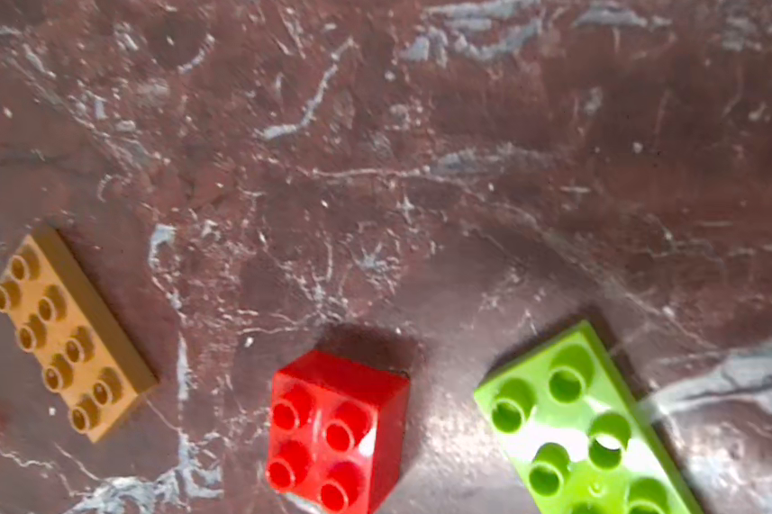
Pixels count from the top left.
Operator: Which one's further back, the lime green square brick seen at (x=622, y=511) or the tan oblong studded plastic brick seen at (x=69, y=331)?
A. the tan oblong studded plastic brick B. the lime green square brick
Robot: A
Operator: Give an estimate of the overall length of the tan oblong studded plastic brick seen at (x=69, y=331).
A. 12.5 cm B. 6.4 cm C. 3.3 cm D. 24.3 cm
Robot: B
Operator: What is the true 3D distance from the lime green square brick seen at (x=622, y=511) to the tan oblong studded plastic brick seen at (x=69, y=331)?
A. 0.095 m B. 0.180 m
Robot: B
